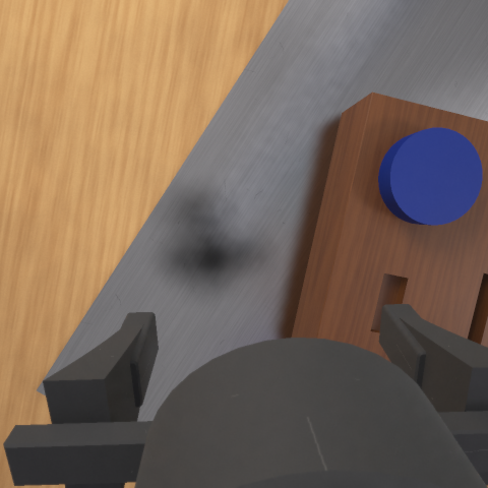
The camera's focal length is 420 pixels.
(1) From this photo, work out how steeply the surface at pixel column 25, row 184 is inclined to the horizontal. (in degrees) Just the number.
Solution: 0
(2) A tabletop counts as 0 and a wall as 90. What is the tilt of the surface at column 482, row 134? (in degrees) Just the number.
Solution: 0
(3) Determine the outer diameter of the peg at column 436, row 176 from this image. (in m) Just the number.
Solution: 0.049
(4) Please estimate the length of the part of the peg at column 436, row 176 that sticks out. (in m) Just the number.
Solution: 0.014
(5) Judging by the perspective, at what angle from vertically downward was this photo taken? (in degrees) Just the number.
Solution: 8
